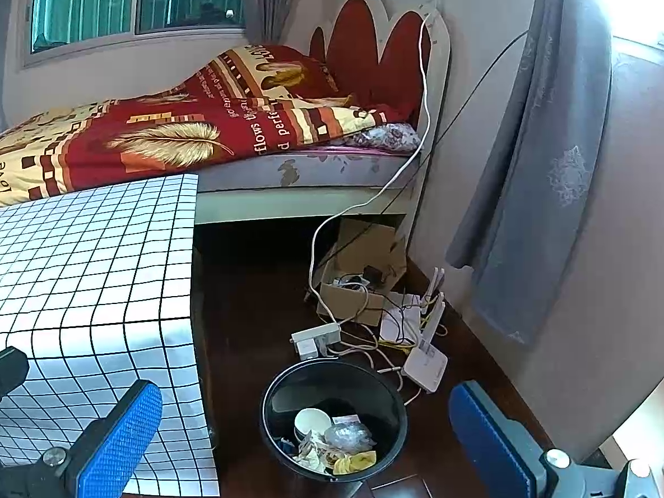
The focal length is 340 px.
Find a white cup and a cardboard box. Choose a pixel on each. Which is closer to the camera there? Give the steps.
White cup: pixel (312, 422), depth: about 64.1 cm
Cardboard box: pixel (352, 301), depth: about 100.8 cm
Depths: 64.1 < 100.8
Answer: white cup
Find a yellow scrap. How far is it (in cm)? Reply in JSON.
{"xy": [357, 461], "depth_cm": 55.4}
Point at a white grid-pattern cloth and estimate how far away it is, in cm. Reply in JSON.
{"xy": [49, 279], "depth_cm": 42.6}
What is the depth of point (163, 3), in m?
1.552
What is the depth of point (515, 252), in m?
0.558
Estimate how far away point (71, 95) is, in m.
1.618
